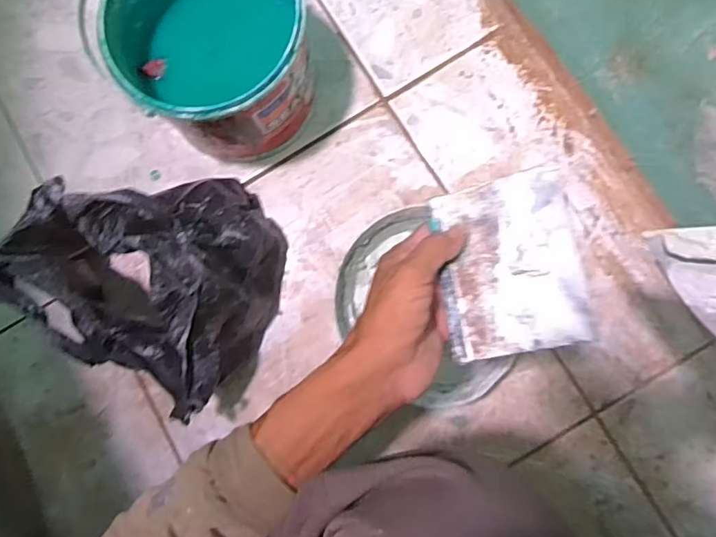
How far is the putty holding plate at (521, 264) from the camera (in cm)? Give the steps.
Edge pixels: (498, 179), (528, 353)
Actual span ≈ 11.9 cm
Apparent span = sqrt((528 - 498)^2 + (353 - 179)^2) = 177 px
Focal length ≈ 550 px
Distance = focal length * actual span / apparent span = 550 * 11.9 / 177 = 37.0 cm
